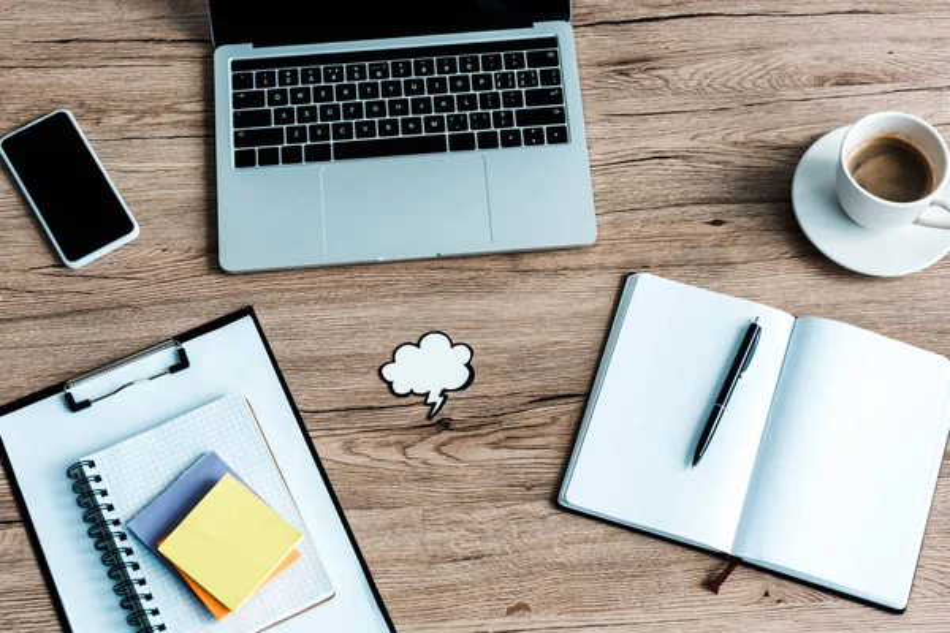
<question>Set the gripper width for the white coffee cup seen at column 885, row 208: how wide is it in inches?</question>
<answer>3.5 inches</answer>
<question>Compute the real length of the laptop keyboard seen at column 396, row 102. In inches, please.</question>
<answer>10.7 inches</answer>
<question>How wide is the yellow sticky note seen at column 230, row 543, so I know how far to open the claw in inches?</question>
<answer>3.4 inches</answer>
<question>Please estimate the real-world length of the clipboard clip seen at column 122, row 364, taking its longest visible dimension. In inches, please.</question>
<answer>4.0 inches</answer>
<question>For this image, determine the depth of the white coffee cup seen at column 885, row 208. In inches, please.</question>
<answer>44.6 inches</answer>
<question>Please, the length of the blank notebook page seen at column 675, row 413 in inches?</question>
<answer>7.4 inches</answer>
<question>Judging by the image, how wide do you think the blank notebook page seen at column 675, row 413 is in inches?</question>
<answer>5.3 inches</answer>
